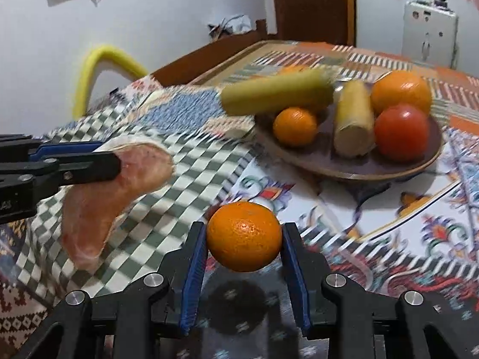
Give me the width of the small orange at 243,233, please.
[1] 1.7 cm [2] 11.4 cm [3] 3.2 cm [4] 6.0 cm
3

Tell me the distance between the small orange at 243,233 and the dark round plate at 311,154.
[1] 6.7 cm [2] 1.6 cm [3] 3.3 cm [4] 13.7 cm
4

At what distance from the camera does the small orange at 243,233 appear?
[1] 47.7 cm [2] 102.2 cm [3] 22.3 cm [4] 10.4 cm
4

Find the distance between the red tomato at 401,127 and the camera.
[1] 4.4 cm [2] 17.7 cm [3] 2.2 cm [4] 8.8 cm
2

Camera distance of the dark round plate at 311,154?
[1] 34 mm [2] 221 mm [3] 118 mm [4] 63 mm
2

